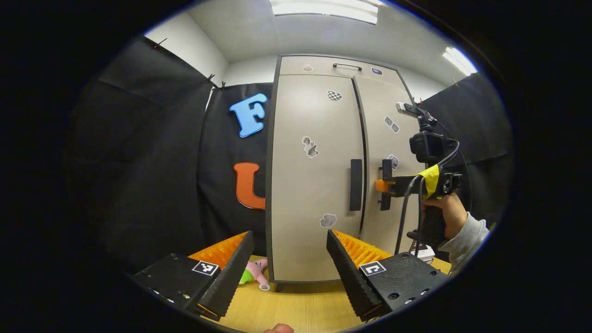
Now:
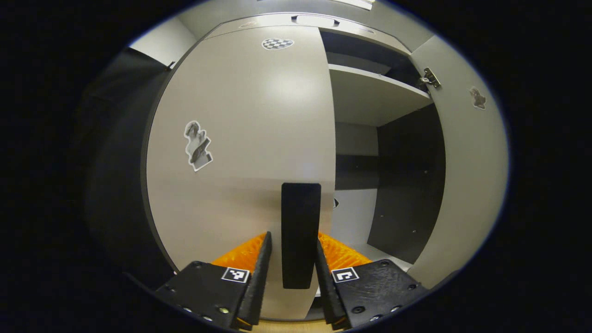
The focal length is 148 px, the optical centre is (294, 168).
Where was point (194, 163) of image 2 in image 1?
[310, 155]
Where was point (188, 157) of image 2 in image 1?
[306, 152]
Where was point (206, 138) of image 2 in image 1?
[315, 145]
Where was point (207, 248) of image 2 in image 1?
[310, 196]
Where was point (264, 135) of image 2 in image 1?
[339, 145]
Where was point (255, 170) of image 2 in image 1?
[337, 158]
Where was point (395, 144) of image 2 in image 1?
hidden
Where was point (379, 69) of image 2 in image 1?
hidden
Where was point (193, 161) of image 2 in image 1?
[309, 154]
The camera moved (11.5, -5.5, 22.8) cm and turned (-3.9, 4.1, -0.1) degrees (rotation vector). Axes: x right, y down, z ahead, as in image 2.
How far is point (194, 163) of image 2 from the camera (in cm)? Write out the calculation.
Same point in image 1: (310, 155)
Lens distortion: too large to triangulate
Depth by eye ≈ 12.7 cm
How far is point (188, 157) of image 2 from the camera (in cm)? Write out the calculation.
Same point in image 1: (306, 152)
Lens distortion: too large to triangulate
Depth by eye ≈ 12.6 cm
